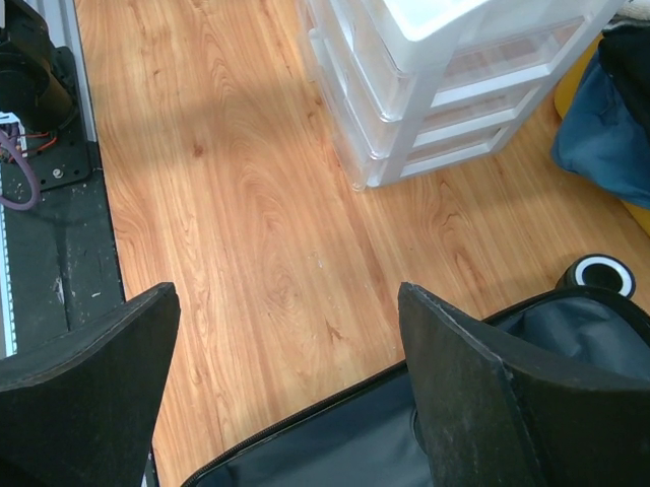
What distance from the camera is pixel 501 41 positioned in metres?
0.322

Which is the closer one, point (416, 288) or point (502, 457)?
point (502, 457)

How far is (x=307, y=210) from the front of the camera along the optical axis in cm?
49.1

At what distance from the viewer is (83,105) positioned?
521 millimetres

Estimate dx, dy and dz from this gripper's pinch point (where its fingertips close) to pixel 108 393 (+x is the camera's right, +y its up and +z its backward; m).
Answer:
(-0.027, -0.014, 0.060)

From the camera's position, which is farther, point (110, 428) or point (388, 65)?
point (388, 65)

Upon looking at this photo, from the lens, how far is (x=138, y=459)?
0.107 meters

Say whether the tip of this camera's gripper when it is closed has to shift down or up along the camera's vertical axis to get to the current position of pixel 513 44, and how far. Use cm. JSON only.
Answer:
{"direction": "up", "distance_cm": 17.8}

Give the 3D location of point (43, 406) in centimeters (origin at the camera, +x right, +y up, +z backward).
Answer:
(-4.4, -2.6, -6.5)

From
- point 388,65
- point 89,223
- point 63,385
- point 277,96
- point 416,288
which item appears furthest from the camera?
point 277,96

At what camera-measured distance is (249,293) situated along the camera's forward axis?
1.511 feet

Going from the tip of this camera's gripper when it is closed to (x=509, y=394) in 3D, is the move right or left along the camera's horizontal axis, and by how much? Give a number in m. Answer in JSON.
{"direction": "right", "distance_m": 0.049}

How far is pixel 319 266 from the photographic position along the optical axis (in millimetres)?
472

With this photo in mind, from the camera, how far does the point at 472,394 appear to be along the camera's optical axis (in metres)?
0.090

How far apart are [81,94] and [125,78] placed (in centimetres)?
5.8

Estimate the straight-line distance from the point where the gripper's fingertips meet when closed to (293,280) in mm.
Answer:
319

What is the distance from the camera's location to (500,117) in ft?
1.448

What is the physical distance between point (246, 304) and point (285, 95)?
26.2cm

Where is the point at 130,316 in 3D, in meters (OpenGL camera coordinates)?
(-0.049, -0.018, -0.105)

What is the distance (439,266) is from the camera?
0.478m

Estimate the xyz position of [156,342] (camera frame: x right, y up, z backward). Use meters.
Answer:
(-0.048, -0.028, -0.120)

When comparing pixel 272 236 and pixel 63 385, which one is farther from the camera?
pixel 272 236

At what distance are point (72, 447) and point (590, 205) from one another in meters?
0.555

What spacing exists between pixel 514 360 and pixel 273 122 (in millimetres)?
481

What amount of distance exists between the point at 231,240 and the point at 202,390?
159 millimetres

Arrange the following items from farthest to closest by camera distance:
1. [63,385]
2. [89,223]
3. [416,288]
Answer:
[89,223]
[416,288]
[63,385]

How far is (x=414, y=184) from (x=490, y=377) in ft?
1.444
